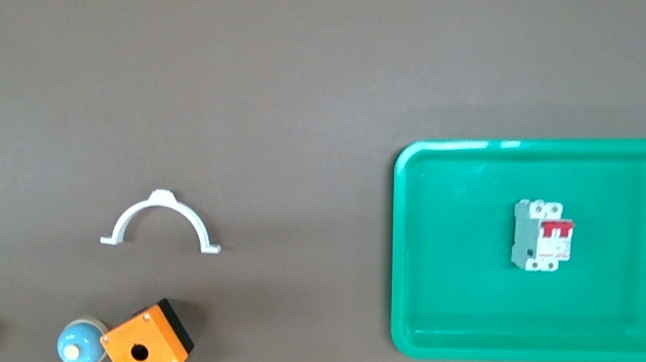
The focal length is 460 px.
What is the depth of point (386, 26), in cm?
53.7
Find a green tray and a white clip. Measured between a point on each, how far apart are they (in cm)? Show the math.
Green tray: at (467, 303), depth ≈ 56.8 cm
White clip: at (161, 198), depth ≈ 56.4 cm
Gap across the image ≈ 40.3 cm
Depth gap = 56.8 - 56.4 = 0.4 cm
Distance = √(gap across the image² + depth gap²) = √(40.3² + 0.4²) = 40.3 cm
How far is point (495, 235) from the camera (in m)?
0.556
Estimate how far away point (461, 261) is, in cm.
56.3
